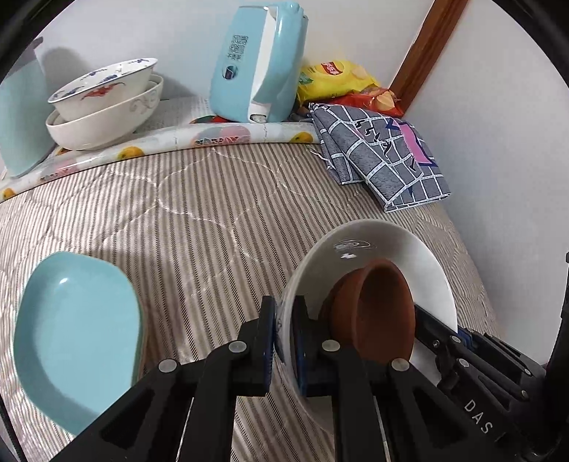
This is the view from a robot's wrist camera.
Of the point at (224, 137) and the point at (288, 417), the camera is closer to the point at (288, 417).
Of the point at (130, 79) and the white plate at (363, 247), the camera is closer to the white plate at (363, 247).
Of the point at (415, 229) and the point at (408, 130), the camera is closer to the point at (415, 229).
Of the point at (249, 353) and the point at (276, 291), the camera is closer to the point at (249, 353).
